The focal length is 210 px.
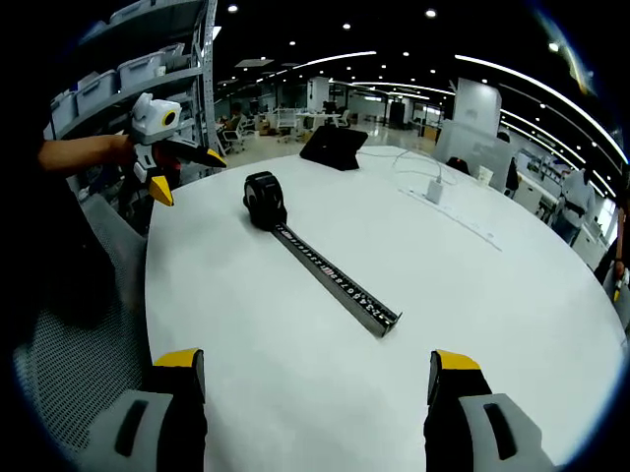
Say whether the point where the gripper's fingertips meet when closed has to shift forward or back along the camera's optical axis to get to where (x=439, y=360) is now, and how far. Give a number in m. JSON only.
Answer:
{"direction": "back", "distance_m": 0.039}

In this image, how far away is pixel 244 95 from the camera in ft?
14.570

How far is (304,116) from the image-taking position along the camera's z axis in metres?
4.190

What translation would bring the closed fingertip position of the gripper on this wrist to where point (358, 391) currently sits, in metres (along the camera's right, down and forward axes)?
(0.033, 0.063, 0.026)

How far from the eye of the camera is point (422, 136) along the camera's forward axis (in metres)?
4.386

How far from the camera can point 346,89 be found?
4.628 metres

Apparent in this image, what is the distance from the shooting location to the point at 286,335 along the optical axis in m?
0.196

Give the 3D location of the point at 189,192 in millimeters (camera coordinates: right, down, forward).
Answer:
(-361, -166, 494)

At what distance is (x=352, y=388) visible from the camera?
15.4 centimetres

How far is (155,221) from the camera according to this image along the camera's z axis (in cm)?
38.0

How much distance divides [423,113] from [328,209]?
6.026 meters

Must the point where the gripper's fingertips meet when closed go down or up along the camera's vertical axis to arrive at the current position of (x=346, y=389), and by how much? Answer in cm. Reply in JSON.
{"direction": "down", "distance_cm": 6.1}

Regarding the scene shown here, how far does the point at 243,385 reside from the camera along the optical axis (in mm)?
151

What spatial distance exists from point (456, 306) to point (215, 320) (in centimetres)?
29.4

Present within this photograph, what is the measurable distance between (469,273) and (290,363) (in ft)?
0.941

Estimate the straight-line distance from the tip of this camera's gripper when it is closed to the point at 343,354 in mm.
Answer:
70

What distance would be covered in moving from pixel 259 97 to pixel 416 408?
21.609 ft

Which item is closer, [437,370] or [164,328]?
[437,370]

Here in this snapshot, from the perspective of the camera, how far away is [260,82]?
14.255 ft

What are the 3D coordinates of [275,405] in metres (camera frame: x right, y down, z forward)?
(-0.036, 0.132, 0.140)

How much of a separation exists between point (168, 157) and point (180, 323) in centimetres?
26.7

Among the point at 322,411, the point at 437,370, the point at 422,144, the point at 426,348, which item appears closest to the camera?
the point at 437,370

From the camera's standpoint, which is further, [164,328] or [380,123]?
[380,123]

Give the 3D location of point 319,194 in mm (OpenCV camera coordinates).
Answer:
(5, -125, 447)

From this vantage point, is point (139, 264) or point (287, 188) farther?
point (287, 188)

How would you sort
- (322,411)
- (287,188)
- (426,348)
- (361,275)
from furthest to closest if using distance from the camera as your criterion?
1. (287,188)
2. (361,275)
3. (426,348)
4. (322,411)

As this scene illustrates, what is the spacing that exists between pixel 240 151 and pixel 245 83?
2984 millimetres
